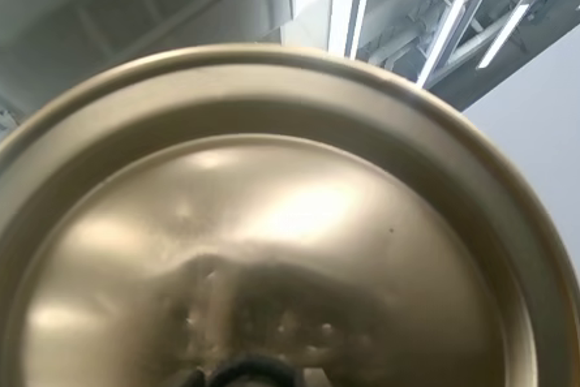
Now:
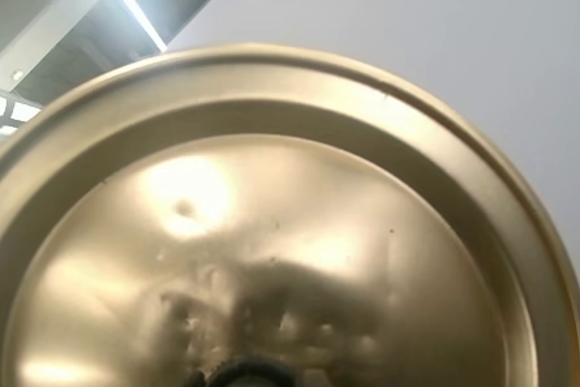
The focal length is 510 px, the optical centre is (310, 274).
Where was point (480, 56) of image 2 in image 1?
hidden
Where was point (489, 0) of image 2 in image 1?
hidden
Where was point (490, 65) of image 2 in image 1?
hidden
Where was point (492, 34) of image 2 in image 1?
hidden
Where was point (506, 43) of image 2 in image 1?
hidden
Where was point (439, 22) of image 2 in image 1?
hidden
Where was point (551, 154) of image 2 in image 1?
out of view
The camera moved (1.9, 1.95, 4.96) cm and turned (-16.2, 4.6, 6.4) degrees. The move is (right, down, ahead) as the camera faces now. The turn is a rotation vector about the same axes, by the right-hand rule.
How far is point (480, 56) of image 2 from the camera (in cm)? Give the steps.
In image 1: hidden, so can't triangulate
Depth by eye ≈ 39.8 cm
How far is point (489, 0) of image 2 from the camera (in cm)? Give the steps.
In image 1: hidden, so can't triangulate
Depth by eye ≈ 39.9 cm
